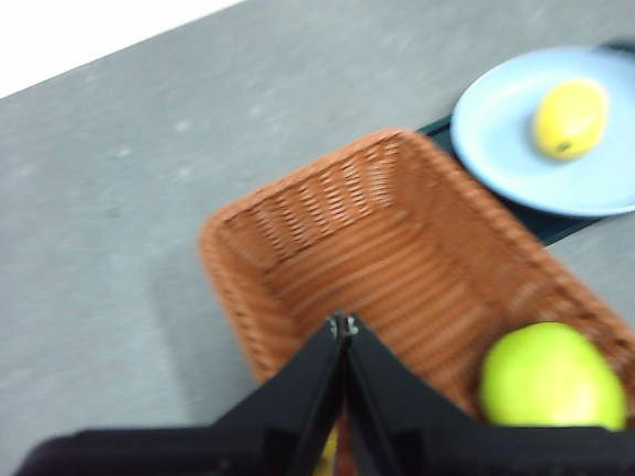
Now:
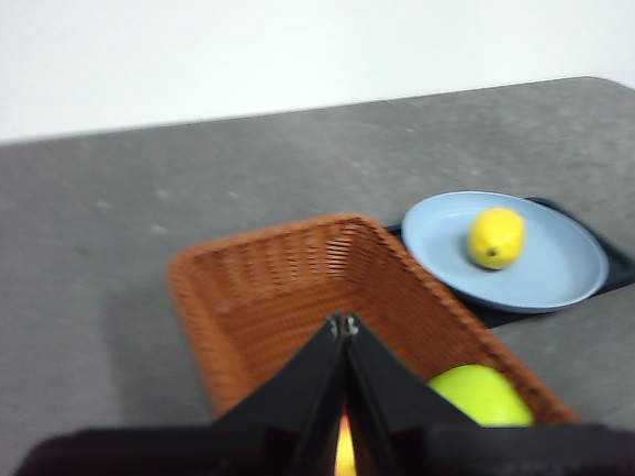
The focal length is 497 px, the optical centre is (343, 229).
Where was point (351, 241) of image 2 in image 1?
[394, 161]
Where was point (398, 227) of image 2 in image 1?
[448, 120]
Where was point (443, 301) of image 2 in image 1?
[507, 234]
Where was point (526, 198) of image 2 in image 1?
[603, 45]
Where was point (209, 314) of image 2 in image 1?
[251, 280]
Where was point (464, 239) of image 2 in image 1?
[529, 123]
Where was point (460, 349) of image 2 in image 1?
[531, 289]
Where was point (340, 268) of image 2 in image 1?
[386, 193]
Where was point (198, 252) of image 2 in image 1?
[223, 215]
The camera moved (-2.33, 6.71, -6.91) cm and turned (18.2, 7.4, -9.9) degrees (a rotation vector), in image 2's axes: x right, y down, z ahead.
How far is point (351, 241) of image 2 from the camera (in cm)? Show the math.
Same point in image 1: (394, 161)
Lens distortion: small
With the camera's turn undone = (394, 161) rotated by (-18.2, -7.4, 9.9) degrees = (327, 324)
Shift in y = 324 − 241 = 83 px
Pixels from centre = 324 − 229 = 95 px
Depth = (focal length × move down − pixels from centre × move ahead) ÷ shift = (497 × 6.71 − 95 × (-6.91)) ÷ 83 = (3334.87 − (-656.45)) ÷ 83 = 3991.32 ÷ 83 = 48.1 cm
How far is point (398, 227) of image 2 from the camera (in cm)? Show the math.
Same point in image 1: (448, 120)
Lens distortion: small
With the camera's turn undone = (448, 120) rotated by (-18.2, -7.4, 9.9) degrees = (384, 293)
Shift in y = 293 − 227 = 66 px
Pixels from centre = 293 − 229 = 64 px
Depth = (focal length × move down − pixels from centre × move ahead) ÷ shift = (497 × 6.71 − 64 × (-6.91)) ÷ 66 = (3334.87 − (-442.24)) ÷ 66 = 3777.11 ÷ 66 = 57.2 cm
